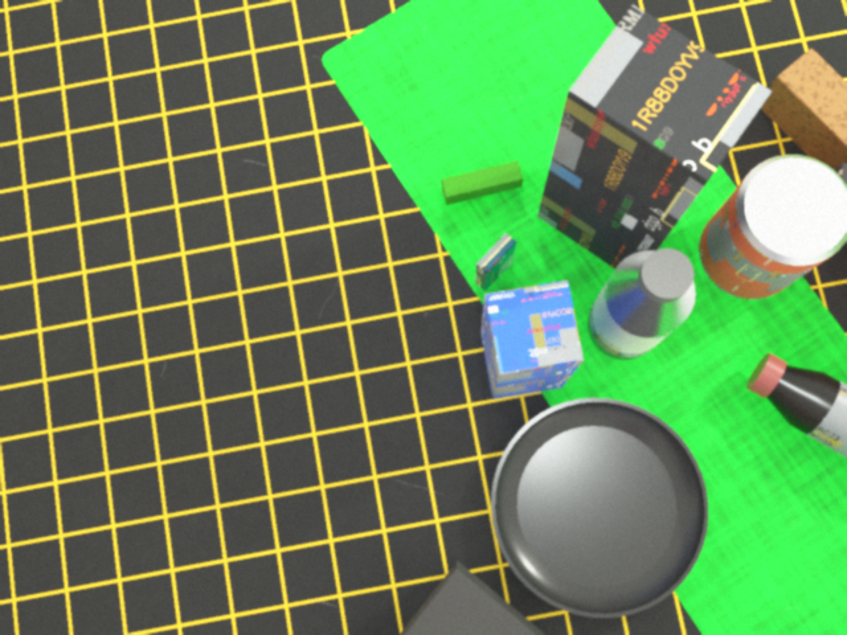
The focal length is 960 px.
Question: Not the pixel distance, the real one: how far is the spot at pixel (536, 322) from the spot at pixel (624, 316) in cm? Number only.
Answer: 6.0

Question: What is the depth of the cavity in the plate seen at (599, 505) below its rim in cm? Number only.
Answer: 1.4

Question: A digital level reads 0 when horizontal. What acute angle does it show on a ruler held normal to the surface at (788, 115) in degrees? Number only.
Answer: 0

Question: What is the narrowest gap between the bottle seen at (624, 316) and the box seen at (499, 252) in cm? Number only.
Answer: 6.8

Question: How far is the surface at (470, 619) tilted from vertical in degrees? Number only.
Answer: 90

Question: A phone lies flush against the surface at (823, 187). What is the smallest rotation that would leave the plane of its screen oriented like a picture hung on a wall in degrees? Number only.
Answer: 90

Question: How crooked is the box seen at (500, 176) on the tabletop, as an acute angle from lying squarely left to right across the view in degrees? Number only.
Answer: 14

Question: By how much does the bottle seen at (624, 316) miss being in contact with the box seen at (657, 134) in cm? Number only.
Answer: 0.6

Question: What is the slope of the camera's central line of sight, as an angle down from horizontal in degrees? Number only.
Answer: 78

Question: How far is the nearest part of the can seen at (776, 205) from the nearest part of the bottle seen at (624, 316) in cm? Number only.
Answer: 4.4

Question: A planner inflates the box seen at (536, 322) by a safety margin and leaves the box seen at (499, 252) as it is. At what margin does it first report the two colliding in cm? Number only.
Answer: 3.1

